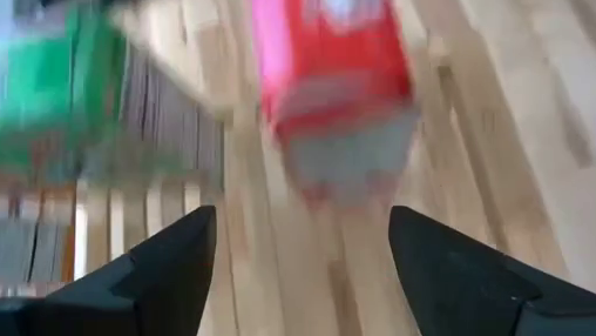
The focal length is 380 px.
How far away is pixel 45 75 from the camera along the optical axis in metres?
0.115

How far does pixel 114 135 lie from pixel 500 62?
36.9 centimetres

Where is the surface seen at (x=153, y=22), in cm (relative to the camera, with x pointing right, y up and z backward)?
(-19.1, 19.1, -48.4)

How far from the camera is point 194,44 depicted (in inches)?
18.15

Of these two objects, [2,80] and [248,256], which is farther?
[248,256]

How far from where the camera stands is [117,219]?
234 mm

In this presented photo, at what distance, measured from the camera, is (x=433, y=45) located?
0.218 m

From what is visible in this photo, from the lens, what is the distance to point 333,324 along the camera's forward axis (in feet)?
0.630

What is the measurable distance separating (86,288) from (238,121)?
180 mm

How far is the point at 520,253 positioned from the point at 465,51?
10.9cm

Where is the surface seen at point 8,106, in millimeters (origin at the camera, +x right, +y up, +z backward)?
(-94, 20, -116)

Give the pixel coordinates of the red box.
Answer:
[336, 49]

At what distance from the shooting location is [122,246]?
22.9 cm

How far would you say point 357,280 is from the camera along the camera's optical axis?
0.194 meters

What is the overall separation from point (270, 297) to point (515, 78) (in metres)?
0.319

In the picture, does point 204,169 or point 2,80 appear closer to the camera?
point 2,80

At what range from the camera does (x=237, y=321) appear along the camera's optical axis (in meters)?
0.203

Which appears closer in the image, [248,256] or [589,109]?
[248,256]
